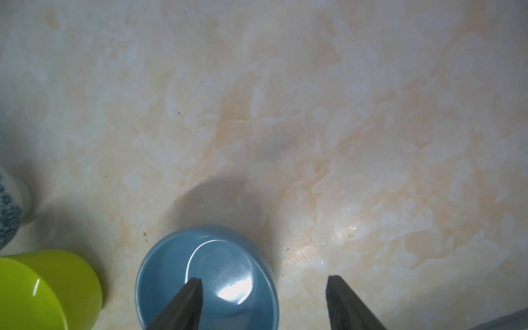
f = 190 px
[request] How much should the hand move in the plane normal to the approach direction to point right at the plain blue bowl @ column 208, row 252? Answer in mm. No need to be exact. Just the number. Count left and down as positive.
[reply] [+52, +53]
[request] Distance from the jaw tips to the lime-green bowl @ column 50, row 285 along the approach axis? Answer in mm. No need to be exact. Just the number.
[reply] 33
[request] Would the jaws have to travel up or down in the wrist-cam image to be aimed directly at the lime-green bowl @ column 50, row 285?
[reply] down
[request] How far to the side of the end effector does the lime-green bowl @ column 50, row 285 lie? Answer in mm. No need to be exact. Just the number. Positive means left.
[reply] +174
